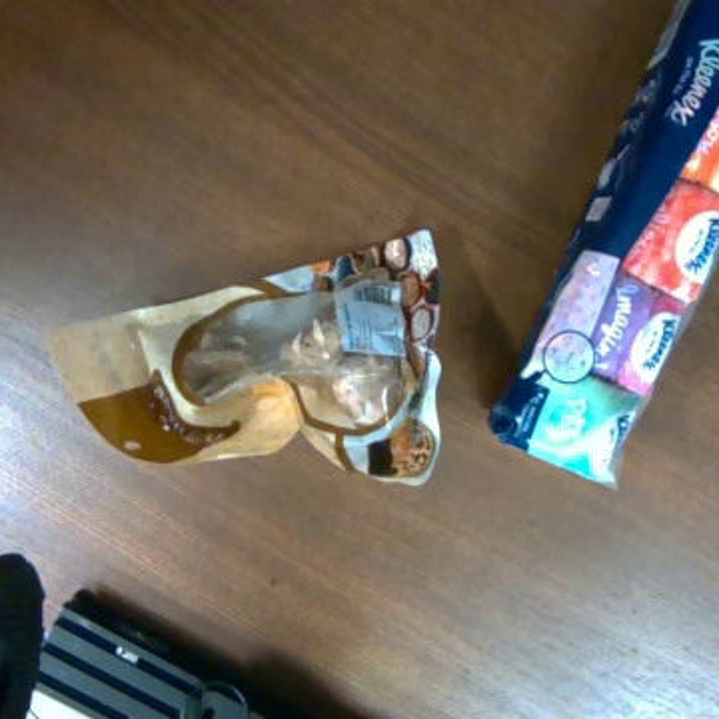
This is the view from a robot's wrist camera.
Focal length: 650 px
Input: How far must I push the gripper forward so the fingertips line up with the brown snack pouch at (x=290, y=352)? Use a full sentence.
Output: In the gripper's forward direction, the gap from the tips to the brown snack pouch at (x=290, y=352) measures 252 mm.
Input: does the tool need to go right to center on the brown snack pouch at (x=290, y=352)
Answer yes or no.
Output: no
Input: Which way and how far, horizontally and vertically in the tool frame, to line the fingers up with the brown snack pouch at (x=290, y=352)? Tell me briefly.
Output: Move 75 mm to the left and 80 mm down.
